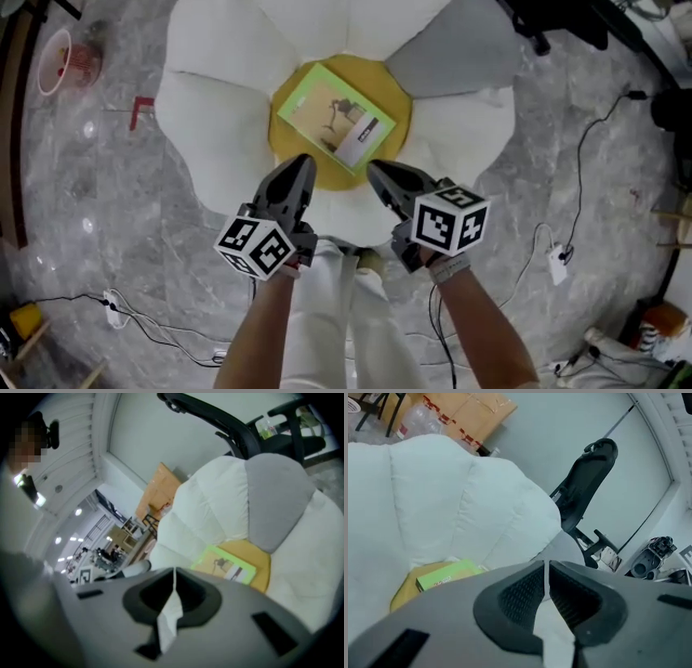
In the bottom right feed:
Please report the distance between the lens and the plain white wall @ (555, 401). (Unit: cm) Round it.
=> About 82 cm.
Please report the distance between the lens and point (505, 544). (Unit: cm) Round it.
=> About 42 cm.
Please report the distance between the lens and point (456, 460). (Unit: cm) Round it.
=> About 28 cm.
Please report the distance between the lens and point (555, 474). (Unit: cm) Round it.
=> About 121 cm.
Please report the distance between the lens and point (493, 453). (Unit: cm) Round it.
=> About 99 cm.
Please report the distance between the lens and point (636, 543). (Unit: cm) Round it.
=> About 153 cm.
